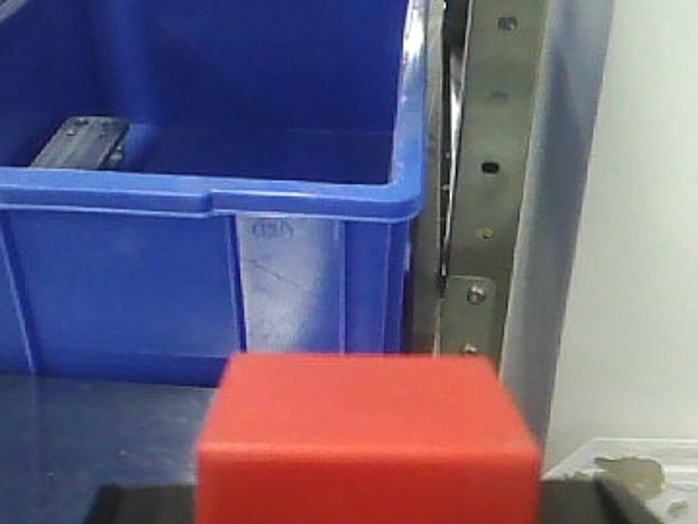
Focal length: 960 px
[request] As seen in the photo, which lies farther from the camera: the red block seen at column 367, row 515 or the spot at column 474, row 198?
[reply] The spot at column 474, row 198.
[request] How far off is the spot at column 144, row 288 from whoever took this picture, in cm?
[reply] 58.3cm.
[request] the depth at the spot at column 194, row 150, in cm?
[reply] 97.4cm.
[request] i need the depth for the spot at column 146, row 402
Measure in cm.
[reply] 58.6cm.
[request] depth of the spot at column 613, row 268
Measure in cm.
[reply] 78.7cm.
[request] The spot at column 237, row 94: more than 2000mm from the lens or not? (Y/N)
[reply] N.
